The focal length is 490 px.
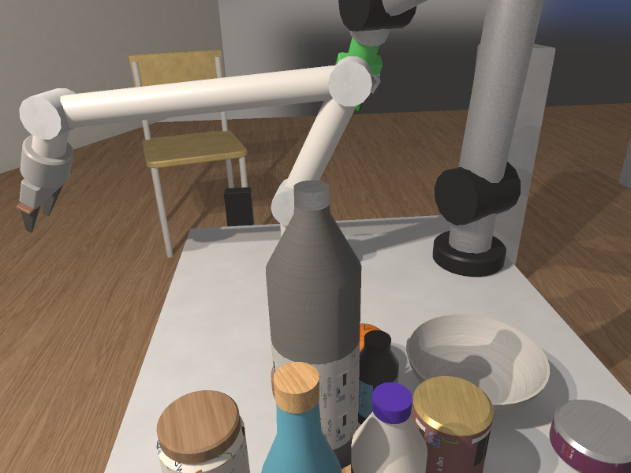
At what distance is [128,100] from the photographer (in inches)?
27.46

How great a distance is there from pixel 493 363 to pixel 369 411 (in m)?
0.20

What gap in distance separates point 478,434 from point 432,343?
9.06 inches

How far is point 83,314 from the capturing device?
1862 mm

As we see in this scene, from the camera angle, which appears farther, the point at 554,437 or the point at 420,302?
the point at 420,302

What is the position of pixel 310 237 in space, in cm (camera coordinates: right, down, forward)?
(-0.4, 0.1, 40.8)

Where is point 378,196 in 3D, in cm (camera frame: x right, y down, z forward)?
(37.0, -23.5, 286.3)

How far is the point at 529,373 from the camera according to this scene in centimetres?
60.1

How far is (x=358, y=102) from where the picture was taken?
2.283 feet

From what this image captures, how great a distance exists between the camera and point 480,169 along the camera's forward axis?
2.613 feet

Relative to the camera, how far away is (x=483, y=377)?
0.63 m

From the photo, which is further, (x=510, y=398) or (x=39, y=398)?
(x=39, y=398)

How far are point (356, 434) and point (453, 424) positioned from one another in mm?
96

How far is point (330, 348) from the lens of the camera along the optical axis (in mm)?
436

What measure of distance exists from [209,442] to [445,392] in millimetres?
227

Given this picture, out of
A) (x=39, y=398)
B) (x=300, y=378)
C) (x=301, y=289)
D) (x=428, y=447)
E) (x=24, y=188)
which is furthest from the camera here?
(x=39, y=398)

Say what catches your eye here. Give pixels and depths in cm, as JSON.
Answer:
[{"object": "can", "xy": [453, 424], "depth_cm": 43.3}, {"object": "bowl", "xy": [480, 357], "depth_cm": 65.6}, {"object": "jar", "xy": [202, 435], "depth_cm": 38.3}]

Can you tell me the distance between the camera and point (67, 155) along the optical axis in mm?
775
